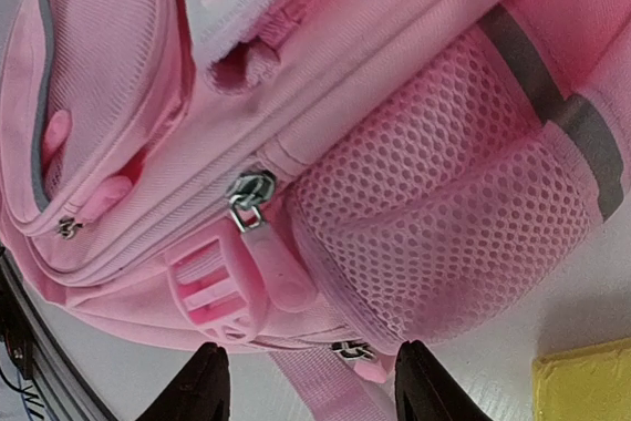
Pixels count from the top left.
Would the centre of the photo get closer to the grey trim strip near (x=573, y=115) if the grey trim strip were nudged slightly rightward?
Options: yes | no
no
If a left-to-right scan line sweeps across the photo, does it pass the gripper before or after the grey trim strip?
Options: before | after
before
